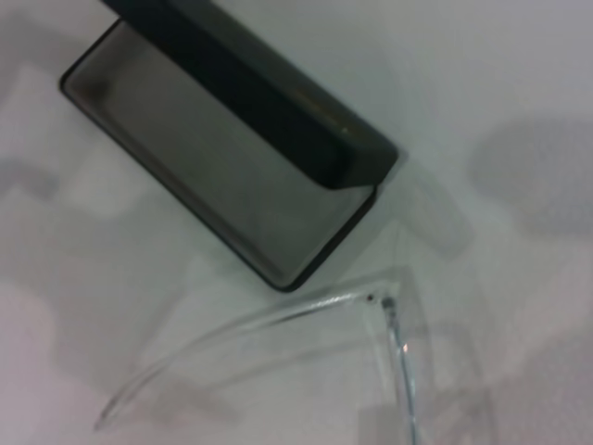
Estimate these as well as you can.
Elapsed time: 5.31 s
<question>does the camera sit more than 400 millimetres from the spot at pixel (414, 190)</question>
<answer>No.</answer>
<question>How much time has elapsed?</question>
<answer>5.31 s</answer>
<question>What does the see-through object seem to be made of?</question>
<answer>Clear plastic</answer>
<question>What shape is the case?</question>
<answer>Rectangular with rounded corners</answer>
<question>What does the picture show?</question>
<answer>A dark, open case with a grey lining and a clear, see-through object with a bent corner lie on a pale surface.</answer>
